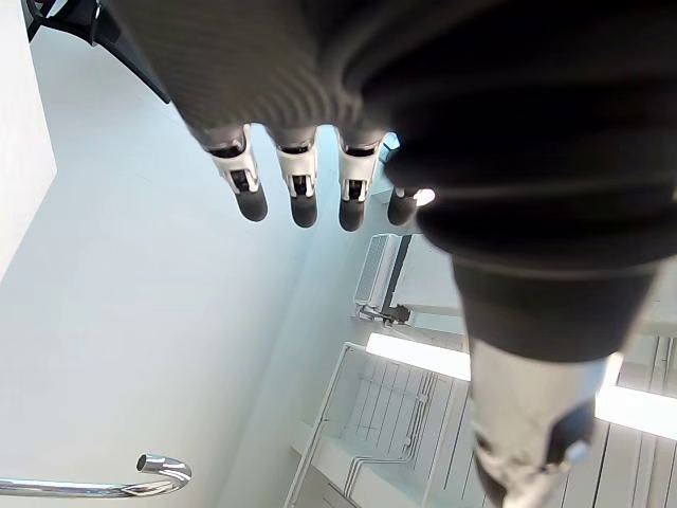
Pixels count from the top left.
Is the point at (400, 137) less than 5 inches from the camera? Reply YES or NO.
YES
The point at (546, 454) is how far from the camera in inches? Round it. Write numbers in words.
three inches
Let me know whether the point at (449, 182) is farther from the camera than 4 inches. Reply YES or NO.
NO
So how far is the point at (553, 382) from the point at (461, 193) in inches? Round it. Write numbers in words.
two inches
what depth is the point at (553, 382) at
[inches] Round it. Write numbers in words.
three inches
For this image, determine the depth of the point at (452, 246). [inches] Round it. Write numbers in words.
three inches
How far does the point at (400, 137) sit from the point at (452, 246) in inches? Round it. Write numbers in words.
one inch
